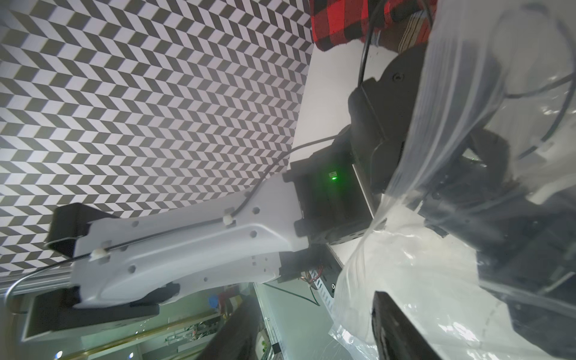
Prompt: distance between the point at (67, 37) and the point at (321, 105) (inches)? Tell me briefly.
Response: About 18.2 inches apart.

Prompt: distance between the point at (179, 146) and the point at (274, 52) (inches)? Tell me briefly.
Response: About 12.7 inches apart.

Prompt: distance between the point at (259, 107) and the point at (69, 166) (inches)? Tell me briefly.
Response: About 16.8 inches apart.

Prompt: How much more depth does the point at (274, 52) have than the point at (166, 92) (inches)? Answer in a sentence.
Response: That's about 2.6 inches.

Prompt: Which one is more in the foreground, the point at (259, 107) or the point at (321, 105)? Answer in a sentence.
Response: That's the point at (321, 105).

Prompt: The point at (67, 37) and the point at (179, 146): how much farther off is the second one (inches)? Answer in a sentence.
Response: The point at (179, 146) sits 7.0 inches further back.

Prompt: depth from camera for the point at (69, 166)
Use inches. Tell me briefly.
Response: Estimated at 16.4 inches.

